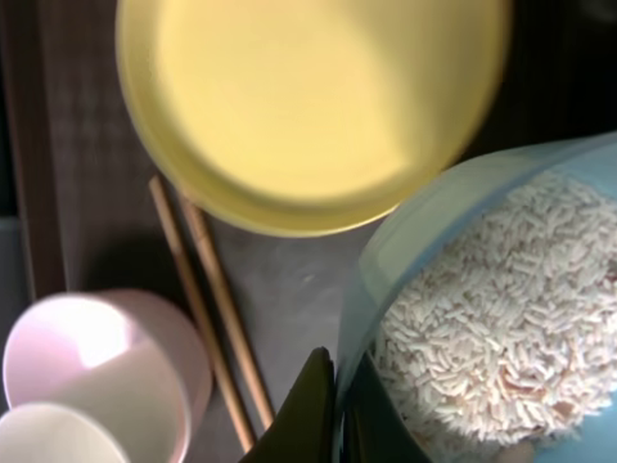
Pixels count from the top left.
Prompt: depth of the spot at (54,412)
A rough figure will do.
Response: 0.18 m

Prompt: Depth to the spot at (607,304), please. A rough figure will do.
Response: 0.13 m

Prompt: Where along the depth axis is the spot at (584,49), counting from the camera? A rough figure will do.
Response: 0.17 m

Prompt: Estimate the distance between the camera and the spot at (552,217). A rough figure will do.
Response: 0.13 m

Prompt: Which one is deeper in the image, the spot at (482,296) or the spot at (189,304)?
Response: the spot at (189,304)

